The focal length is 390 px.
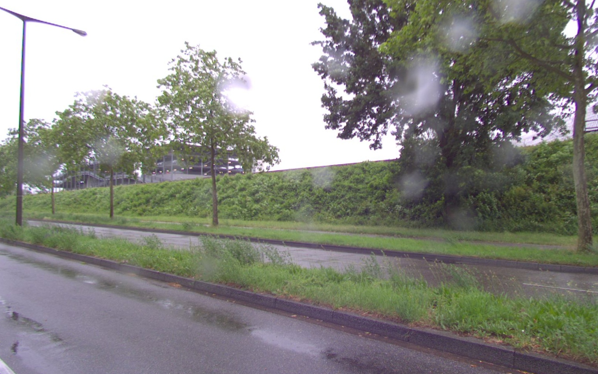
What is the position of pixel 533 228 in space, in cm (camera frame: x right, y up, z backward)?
(1280, -222, -2081)

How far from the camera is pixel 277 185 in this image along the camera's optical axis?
42.6 m

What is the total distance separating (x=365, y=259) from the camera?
11833mm

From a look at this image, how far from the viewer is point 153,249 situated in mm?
10871

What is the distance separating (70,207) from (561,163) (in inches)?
3106

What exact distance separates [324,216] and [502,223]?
13467mm

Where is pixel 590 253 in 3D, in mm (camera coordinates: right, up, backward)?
(8010, -1786, -10417)

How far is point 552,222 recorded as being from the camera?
20.7 m

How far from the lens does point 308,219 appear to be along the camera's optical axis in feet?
108

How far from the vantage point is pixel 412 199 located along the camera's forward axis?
24.4m

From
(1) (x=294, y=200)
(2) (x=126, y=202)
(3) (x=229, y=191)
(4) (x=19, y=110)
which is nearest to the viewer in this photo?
(4) (x=19, y=110)

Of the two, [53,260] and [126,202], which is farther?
[126,202]

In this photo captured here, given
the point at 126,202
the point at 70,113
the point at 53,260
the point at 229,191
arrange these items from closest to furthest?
the point at 53,260
the point at 70,113
the point at 229,191
the point at 126,202

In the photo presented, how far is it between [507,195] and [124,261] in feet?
76.8

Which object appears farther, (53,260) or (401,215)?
(401,215)

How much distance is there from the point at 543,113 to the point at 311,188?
22.2 m

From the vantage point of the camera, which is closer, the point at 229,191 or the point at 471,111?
the point at 471,111

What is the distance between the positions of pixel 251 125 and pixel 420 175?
35.2 feet

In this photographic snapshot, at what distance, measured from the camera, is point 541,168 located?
2505 centimetres

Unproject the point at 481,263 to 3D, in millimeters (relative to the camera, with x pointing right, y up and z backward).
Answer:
(5257, -2129, -10956)

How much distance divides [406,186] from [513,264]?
14.4m

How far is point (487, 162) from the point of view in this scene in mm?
22210

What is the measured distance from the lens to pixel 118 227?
90.5 ft
